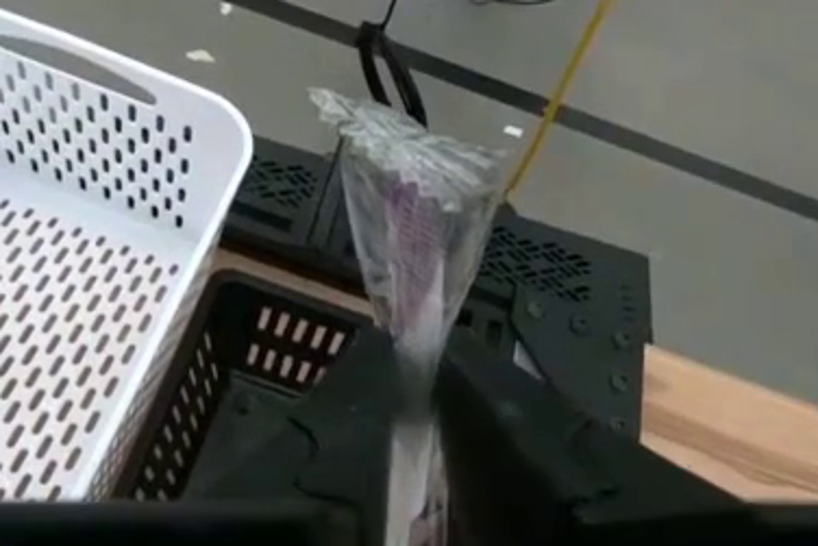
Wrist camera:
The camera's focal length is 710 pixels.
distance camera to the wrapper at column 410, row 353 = 100 mm
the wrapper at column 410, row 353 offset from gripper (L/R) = 1 mm to the left
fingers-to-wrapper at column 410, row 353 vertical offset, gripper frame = 5 mm up
